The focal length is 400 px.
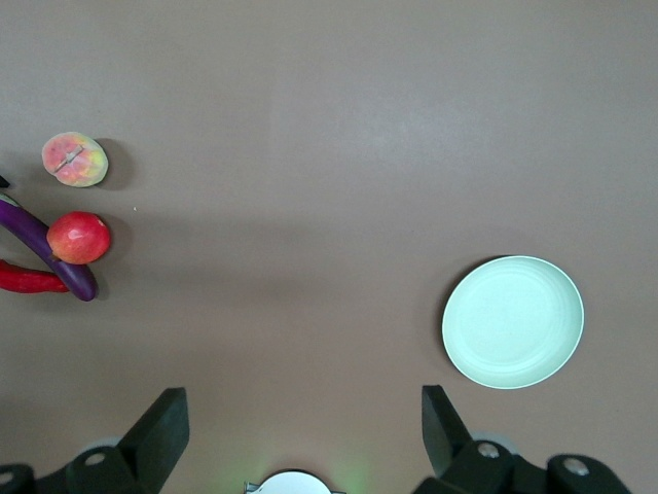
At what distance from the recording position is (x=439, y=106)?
587mm

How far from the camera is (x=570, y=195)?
60.9 centimetres

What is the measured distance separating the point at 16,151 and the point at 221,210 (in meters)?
0.331

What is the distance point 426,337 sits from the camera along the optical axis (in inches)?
26.02

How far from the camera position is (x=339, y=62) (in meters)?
0.578

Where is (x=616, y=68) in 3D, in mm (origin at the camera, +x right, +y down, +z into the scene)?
(412, -261, 571)

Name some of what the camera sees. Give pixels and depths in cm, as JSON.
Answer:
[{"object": "green plate", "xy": [512, 321], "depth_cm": 65.1}]

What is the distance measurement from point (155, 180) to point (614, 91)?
0.701 meters

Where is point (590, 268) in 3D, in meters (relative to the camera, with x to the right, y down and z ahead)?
(0.414, 0.031, 0.631)

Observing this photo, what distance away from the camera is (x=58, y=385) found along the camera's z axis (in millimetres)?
694

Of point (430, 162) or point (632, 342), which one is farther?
point (632, 342)

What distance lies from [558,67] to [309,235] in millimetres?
441

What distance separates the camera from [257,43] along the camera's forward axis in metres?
0.575

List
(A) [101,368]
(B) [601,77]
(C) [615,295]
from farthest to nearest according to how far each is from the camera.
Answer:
(A) [101,368] → (C) [615,295] → (B) [601,77]

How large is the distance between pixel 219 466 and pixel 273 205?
489 millimetres

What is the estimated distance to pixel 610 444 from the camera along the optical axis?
2.272ft

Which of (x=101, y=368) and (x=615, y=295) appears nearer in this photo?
(x=615, y=295)

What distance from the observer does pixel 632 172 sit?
1.967ft
